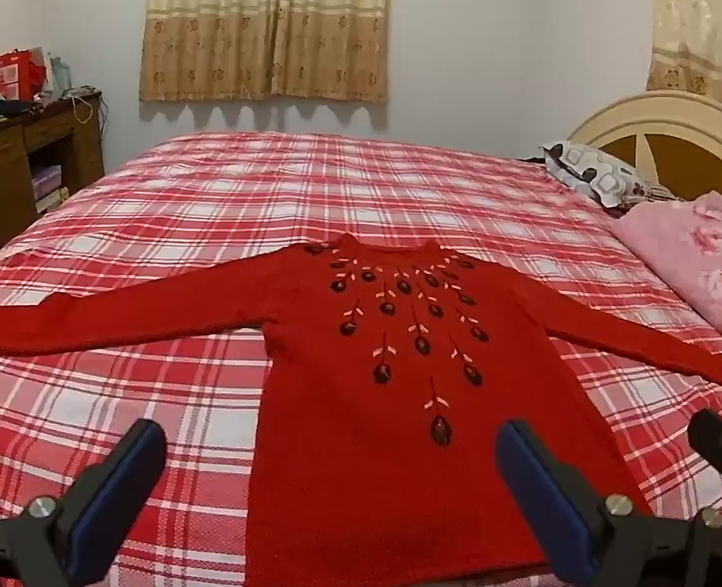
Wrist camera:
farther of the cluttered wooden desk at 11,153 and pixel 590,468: the cluttered wooden desk at 11,153
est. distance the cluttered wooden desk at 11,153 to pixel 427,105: 2266 mm
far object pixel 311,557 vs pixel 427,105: pixel 427,105
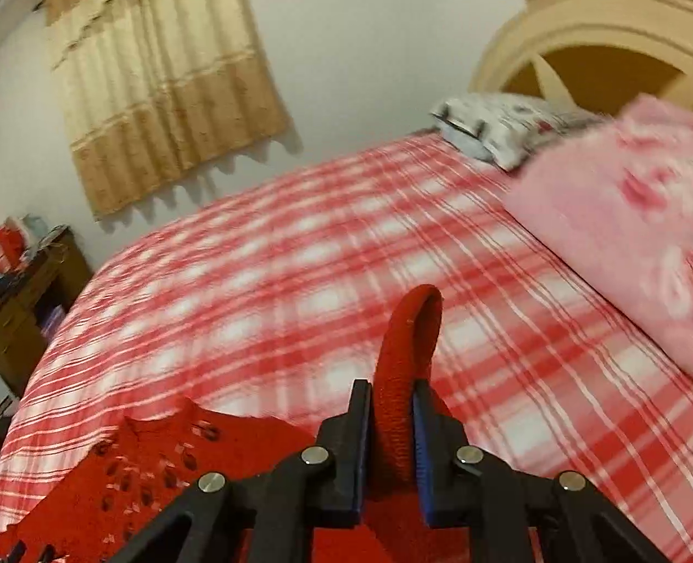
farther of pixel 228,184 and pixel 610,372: pixel 228,184
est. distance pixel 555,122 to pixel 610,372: 686 mm
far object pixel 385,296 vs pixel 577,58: pixel 577,58
